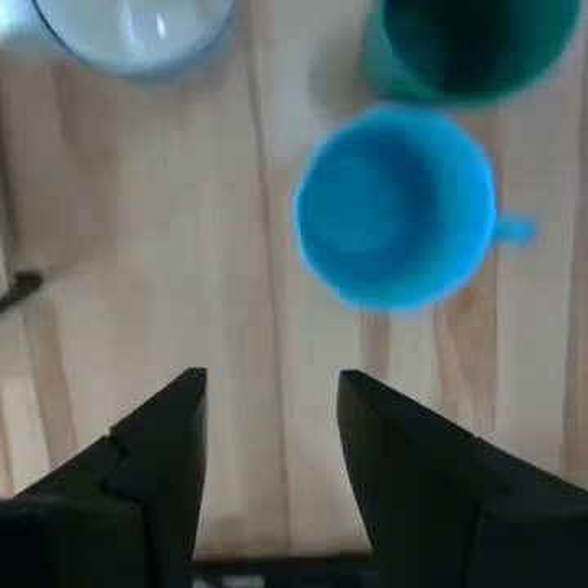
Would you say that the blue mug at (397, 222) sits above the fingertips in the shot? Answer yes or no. Yes.
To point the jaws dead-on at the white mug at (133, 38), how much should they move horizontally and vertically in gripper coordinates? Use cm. It's 4.8 cm left and 8.2 cm up.
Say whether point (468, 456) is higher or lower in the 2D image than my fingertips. Point (468, 456) is lower in the 2D image.
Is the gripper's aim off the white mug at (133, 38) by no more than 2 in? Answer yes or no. no
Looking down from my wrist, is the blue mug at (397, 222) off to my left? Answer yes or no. no
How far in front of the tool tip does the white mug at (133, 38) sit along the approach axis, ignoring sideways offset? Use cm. Approximately 13.9 cm.
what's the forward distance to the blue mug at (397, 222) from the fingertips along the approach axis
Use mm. I'd say 218 mm.
